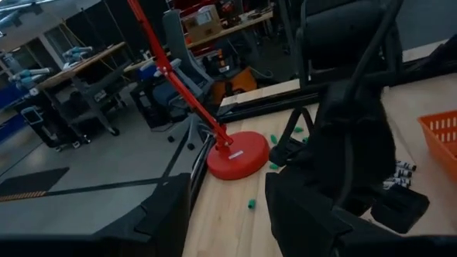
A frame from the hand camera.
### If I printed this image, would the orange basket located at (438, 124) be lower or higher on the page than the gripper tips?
higher

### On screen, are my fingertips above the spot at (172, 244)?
yes

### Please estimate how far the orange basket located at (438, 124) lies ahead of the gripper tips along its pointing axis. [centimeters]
27.9

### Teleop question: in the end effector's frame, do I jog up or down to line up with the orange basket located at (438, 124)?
down

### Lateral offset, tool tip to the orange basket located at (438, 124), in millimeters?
right by 346

